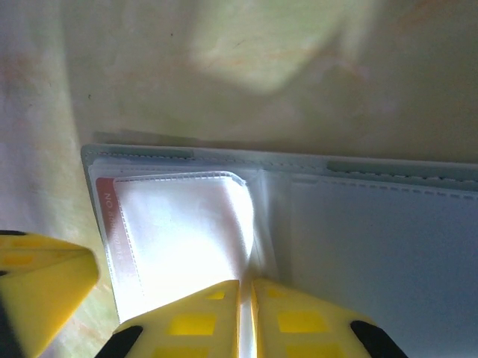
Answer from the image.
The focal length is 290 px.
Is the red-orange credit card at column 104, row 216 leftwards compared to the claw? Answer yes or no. yes
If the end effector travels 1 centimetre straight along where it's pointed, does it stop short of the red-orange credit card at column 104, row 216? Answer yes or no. yes
